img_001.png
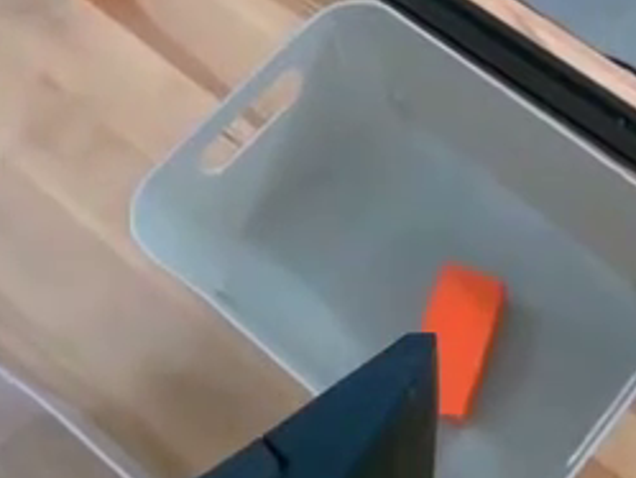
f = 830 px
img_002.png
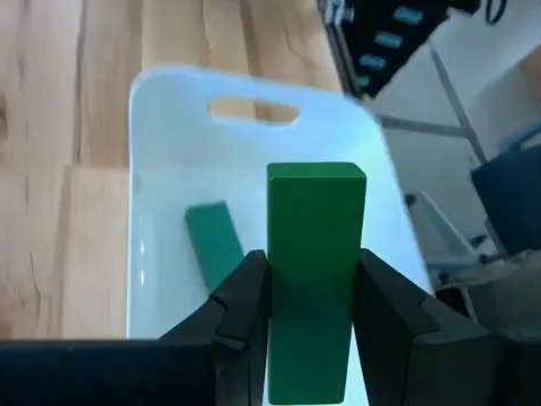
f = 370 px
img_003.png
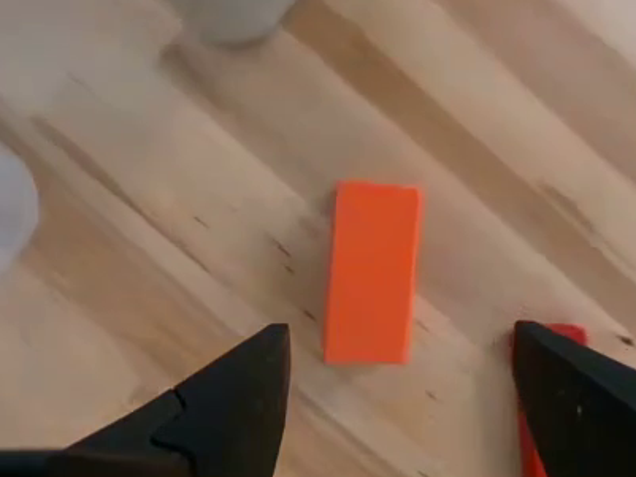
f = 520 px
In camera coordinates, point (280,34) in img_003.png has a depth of 19.8 centimetres.
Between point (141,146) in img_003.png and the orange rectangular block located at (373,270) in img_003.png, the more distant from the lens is point (141,146) in img_003.png.
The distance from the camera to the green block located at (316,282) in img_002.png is 9.3 centimetres.
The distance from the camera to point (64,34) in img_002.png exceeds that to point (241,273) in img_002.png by 18.0 centimetres.
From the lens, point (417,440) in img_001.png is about 9.0 centimetres away.
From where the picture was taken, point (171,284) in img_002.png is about 21.6 centimetres away.
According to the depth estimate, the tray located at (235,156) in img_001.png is 37.4 centimetres from the camera.
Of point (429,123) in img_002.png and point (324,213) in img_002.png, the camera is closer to point (324,213) in img_002.png.
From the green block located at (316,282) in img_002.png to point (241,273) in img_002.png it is 1.9 centimetres.
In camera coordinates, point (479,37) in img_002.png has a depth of 285.3 centimetres.
